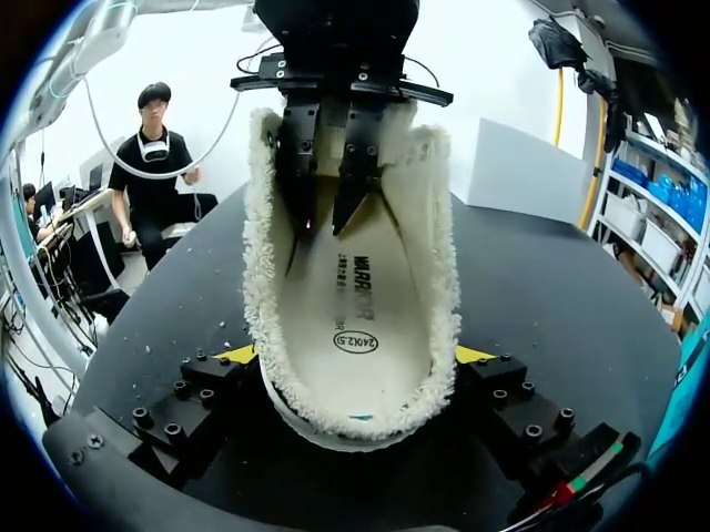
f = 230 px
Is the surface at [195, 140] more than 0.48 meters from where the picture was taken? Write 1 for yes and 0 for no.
1

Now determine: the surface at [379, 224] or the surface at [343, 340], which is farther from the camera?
The surface at [379, 224].

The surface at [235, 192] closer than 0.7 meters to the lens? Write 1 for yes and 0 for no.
1

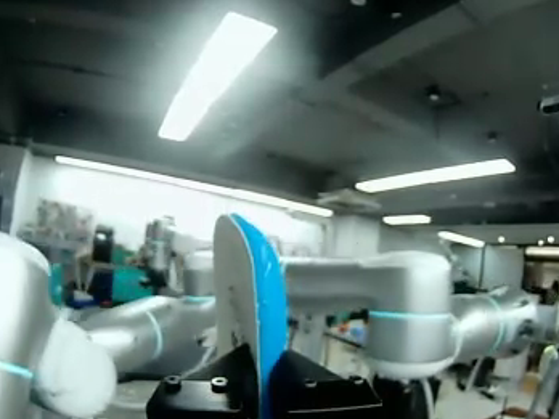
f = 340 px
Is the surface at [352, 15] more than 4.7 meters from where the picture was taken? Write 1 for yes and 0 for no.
0

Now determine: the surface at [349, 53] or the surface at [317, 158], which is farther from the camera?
The surface at [317, 158].

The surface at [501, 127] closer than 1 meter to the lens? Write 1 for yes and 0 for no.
0

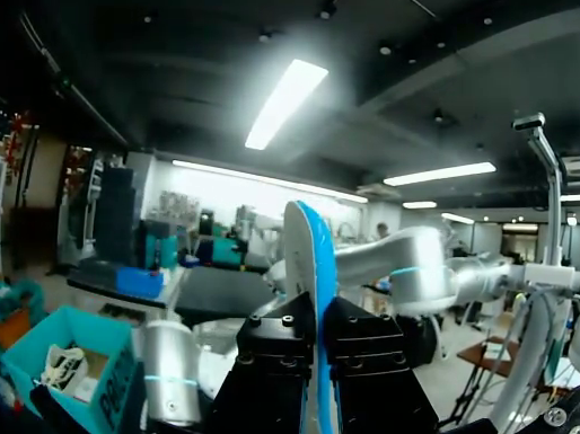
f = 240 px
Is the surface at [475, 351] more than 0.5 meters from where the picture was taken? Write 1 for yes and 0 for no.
1

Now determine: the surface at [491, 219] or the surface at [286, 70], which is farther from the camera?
The surface at [491, 219].

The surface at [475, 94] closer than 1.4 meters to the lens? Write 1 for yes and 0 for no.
0

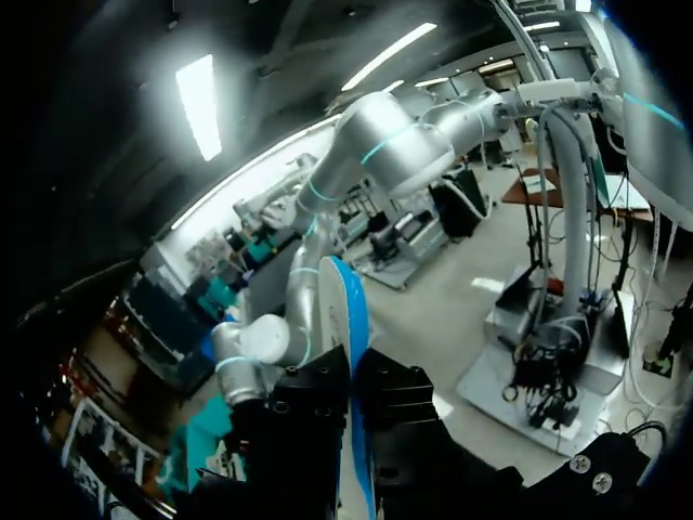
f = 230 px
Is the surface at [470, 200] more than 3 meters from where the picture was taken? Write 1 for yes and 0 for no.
0

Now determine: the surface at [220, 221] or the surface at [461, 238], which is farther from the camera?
The surface at [220, 221].

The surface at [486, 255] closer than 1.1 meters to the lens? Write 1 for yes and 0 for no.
0

